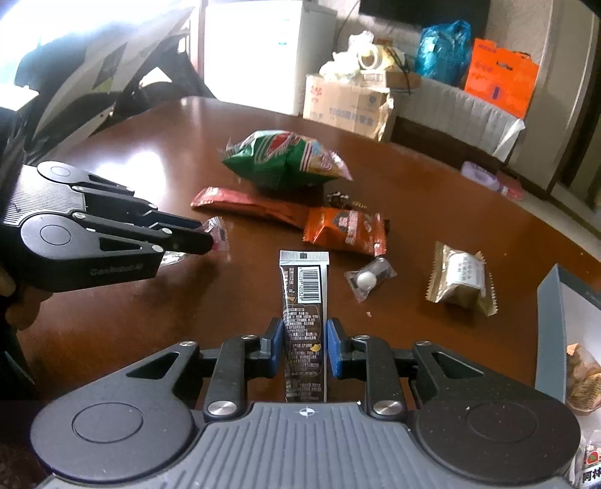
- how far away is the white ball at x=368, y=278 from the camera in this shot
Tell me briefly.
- Approximately 0.236 m.
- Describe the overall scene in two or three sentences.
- Several wrapped snacks in green, red, orange and gold packaging lie on a shiny brown table. A black gripper is in the foreground, another reaches in from the left, and part of a grey open box shows at the right. Behind the table are a cardboard box, a blue plastic bag and an orange bag.
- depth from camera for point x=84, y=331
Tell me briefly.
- 0.171 m from the camera.
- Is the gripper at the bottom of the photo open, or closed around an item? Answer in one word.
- Closed
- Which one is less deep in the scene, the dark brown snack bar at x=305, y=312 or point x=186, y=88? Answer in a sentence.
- The dark brown snack bar at x=305, y=312 is in front.
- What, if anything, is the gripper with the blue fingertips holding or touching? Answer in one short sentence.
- It is holding a narrow, dark brown wrapped snack with a barcode on it.
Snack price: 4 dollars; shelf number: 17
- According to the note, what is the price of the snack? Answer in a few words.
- 4 dollars
